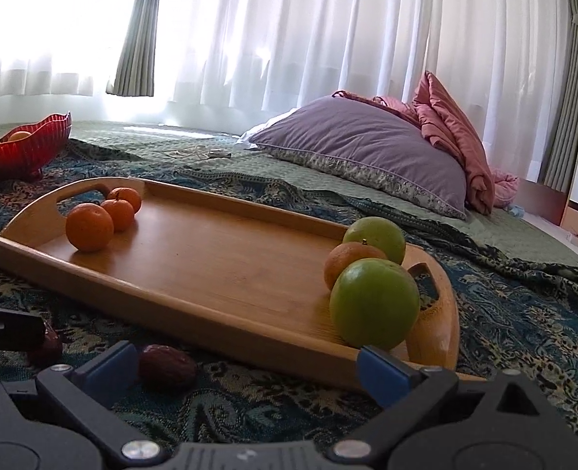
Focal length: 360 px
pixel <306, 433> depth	15.1 cm.
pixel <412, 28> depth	142.8 cm.
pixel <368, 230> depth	30.6 cm.
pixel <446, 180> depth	86.8 cm.
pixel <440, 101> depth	110.5 cm.
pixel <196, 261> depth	28.8 cm.
